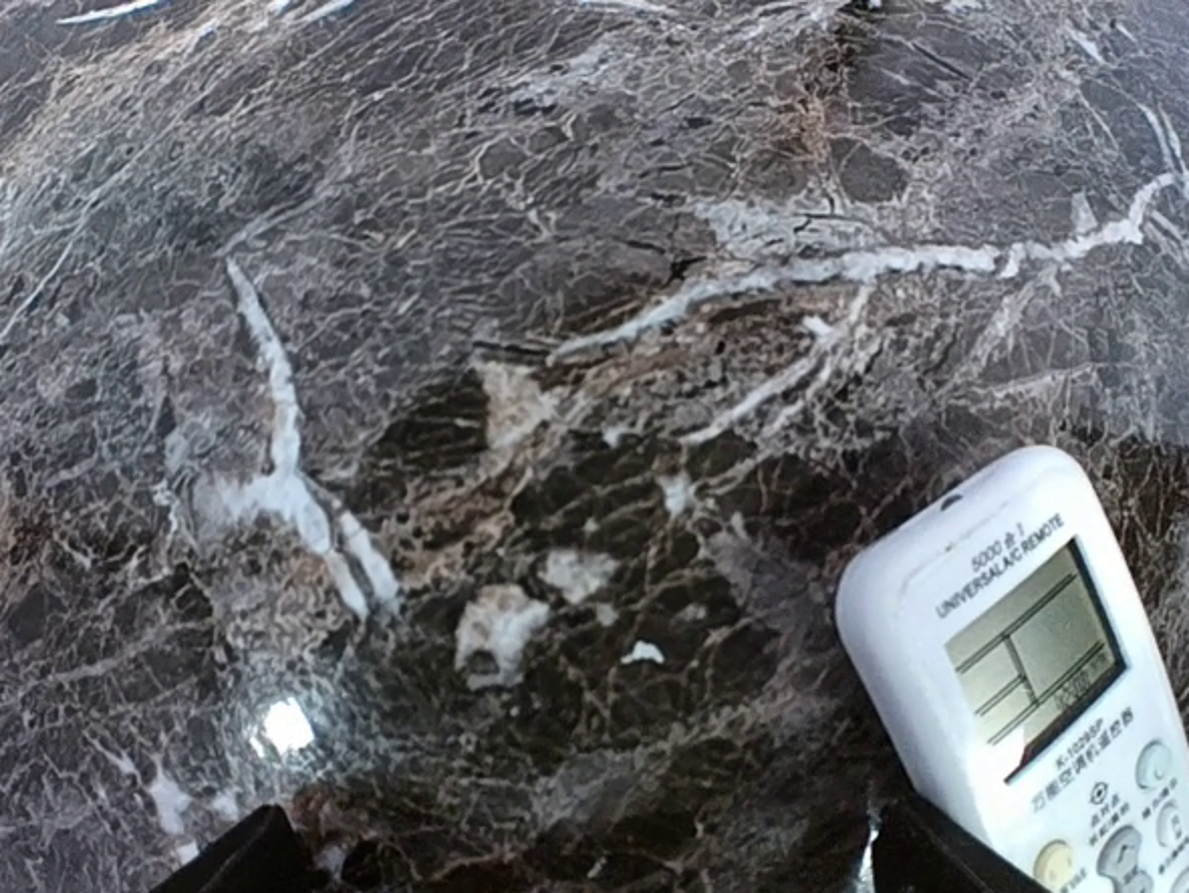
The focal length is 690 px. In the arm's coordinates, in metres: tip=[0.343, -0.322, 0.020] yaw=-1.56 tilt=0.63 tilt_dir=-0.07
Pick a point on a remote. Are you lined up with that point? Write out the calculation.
Remote: at (998, 631)
Spot straight below the gripper: (589, 837)
Error right in the image ≈ 0.057 m
Error up in the image ≈ 0.030 m
Image right, in the arm's axes = (cos(yaw), sin(yaw)) = (cos(-1.56), sin(-1.56)) = (0.011, -1.000)
Image up, in the arm's axes = (-sin(yaw), cos(yaw)) = (1.000, 0.011)
Move = error right × image right + error up × image up = 0.057 × (0.011, -1.000) + 0.030 × (1.000, 0.011) = (0.031, -0.057) m
Target = tip + move = (0.343, -0.322) + (0.031, -0.057) = (0.374, -0.379) m
Length of the move = √(0.031² + (-0.057)²) = 0.065 m
Lined up (within 0.02 m)? 0.065 ≥ 0.02, so no
